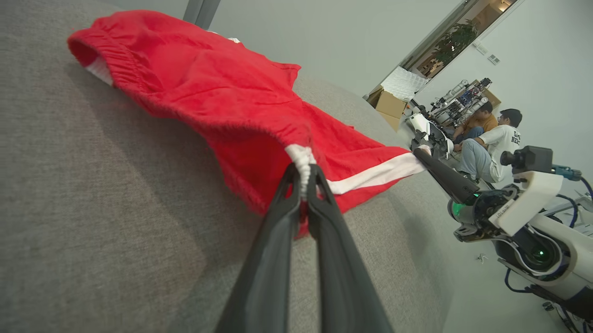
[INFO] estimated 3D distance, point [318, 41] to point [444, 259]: 689mm
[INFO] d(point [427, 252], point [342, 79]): 807mm
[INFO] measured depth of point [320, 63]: 816mm
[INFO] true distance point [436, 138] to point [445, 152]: 167mm
